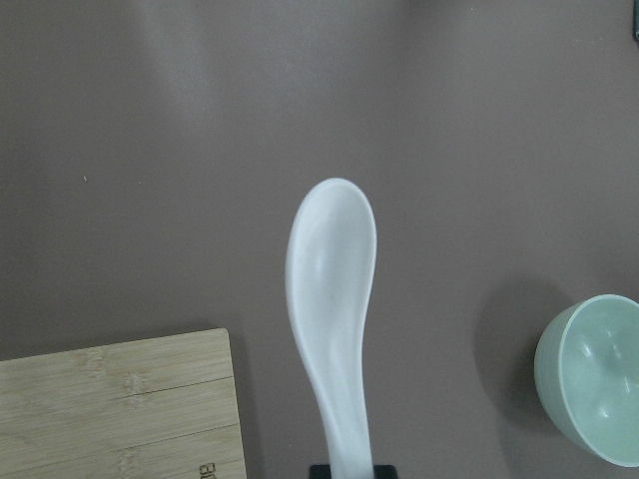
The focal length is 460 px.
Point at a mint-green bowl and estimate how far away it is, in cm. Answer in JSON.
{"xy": [593, 378], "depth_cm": 42.1}
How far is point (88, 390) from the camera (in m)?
0.29
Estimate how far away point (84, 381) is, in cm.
29.4
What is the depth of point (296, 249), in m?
0.16
